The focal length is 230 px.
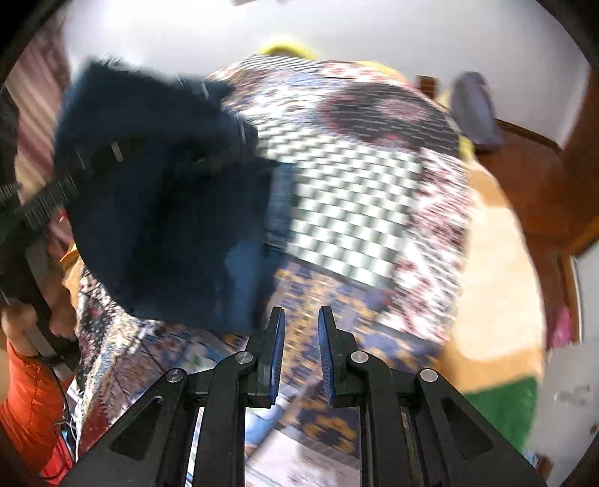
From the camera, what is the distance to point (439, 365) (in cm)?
16.1

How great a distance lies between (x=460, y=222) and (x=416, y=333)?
134mm

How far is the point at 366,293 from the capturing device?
8.61 inches

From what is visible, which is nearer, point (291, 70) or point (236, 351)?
point (236, 351)

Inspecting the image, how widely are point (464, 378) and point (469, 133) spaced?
4.321ft

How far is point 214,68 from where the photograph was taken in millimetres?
1073

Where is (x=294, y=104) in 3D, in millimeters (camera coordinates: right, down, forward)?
(-13, -262, 348)

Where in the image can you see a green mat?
[501, 404]

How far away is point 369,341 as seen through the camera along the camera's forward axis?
197mm

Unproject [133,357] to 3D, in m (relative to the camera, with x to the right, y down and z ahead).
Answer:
(-0.223, 0.139, 0.221)

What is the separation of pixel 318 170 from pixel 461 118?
1.224 meters

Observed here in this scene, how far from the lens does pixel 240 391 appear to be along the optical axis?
6.2 centimetres

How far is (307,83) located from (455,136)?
0.363 metres

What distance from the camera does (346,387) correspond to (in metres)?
0.067

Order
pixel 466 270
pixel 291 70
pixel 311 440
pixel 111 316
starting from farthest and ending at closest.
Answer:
pixel 291 70
pixel 111 316
pixel 466 270
pixel 311 440

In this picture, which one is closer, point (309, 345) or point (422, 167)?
point (309, 345)

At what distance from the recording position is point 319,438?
0.157 m

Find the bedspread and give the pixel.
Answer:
[355, 194]

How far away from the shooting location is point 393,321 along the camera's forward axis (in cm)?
19.8
